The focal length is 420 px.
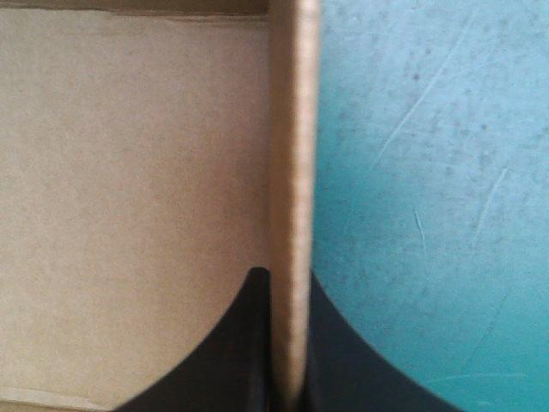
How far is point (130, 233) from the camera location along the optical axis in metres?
0.175

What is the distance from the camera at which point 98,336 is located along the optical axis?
18.7 cm

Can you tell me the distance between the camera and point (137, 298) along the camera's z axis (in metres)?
0.181

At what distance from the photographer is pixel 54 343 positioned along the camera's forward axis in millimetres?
190

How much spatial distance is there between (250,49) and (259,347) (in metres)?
0.110

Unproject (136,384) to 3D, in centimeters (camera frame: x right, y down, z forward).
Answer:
(-6.0, 8.7, 18.9)

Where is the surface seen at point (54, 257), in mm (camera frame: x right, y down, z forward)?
(-92, 30, 180)

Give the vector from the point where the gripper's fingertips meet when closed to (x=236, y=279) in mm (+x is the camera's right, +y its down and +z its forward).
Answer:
(-17, 6, 51)

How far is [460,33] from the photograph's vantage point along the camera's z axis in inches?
6.00

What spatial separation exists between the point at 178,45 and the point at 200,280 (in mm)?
93

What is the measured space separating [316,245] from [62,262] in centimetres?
10.7

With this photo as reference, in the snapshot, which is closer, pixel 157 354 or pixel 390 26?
pixel 390 26

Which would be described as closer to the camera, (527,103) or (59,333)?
(527,103)

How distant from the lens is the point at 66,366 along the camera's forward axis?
191 mm

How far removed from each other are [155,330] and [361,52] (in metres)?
0.141

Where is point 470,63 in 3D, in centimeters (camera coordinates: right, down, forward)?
(7.1, -4.4, 15.4)

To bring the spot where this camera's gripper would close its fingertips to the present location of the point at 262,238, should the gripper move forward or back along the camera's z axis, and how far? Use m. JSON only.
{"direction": "forward", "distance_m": 0.047}

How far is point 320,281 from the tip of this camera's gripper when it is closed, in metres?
0.060

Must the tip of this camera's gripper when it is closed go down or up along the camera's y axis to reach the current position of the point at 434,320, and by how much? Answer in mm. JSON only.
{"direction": "down", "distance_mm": 24}

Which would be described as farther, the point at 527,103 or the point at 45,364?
the point at 45,364

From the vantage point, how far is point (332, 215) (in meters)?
0.172

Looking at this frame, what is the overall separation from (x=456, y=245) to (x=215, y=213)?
97 millimetres

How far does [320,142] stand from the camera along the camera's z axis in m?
0.166

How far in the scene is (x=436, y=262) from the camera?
17.2 centimetres

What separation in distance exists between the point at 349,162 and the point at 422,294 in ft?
0.208
